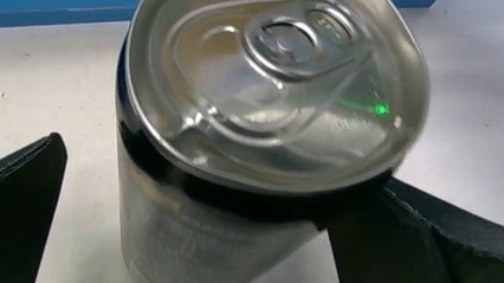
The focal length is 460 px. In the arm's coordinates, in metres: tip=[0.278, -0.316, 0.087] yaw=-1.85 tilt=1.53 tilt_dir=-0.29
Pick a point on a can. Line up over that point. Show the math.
Can: pixel (271, 97)
Going straight down, the gripper lands at: (189, 149)
Gap right in the image ≈ -0.001 m
Gap up in the image ≈ -0.030 m (measured parallel to the ground, though from here the point appears above the landing spot)
Image right, in the arm's axes = (cos(yaw), sin(yaw)) = (cos(-1.85), sin(-1.85)) = (-0.276, -0.961)
Image up, in the arm's axes = (-sin(yaw), cos(yaw)) = (0.961, -0.276)
Move = gap right × image right + gap up × image up = -0.001 × (-0.276, -0.961) + (-0.030) × (0.961, -0.276) = (-0.029, 0.009) m
Goal = tip + move = (0.278, -0.316) + (-0.029, 0.009) = (0.249, -0.307) m
Length of the move = √((-0.029)² + 0.009²) = 0.030 m
Lined up before the move (within 0.02 m)? 0.030 ≥ 0.02, so no
